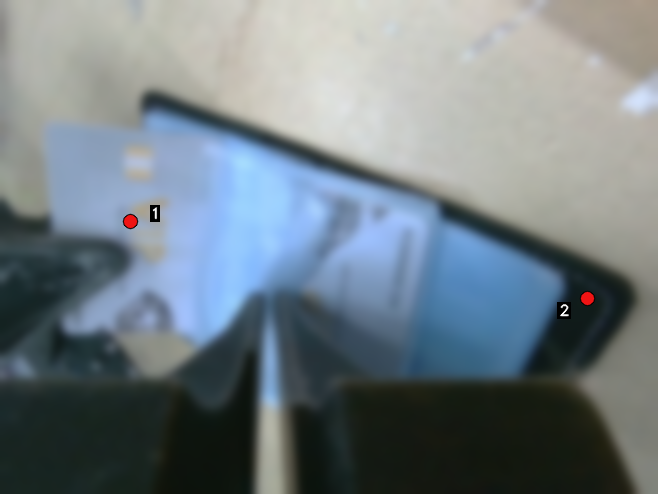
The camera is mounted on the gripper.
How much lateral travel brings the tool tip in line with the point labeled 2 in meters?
Looks like 0.069 meters right.

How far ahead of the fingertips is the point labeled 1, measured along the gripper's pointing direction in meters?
Close to 0.024 meters.

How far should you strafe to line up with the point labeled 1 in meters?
My estimate is 0.049 meters left.

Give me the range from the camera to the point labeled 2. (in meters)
Roughly 0.095 meters from the viewpoint.

